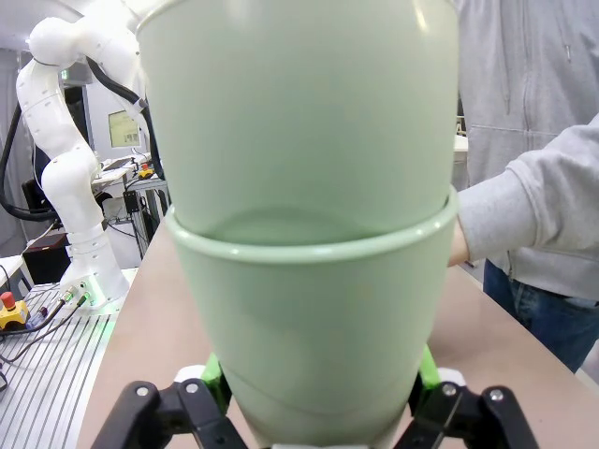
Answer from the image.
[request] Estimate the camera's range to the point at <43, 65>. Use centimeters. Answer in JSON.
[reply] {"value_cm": 54.6}
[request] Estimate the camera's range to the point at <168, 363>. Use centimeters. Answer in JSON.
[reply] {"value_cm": 40.1}
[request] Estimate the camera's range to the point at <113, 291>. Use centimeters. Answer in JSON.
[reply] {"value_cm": 77.8}
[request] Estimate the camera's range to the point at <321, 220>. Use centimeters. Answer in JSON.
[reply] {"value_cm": 6.5}
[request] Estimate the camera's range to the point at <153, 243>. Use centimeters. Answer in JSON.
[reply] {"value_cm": 77.7}
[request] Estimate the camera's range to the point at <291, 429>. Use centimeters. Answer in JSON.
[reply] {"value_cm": 9.7}
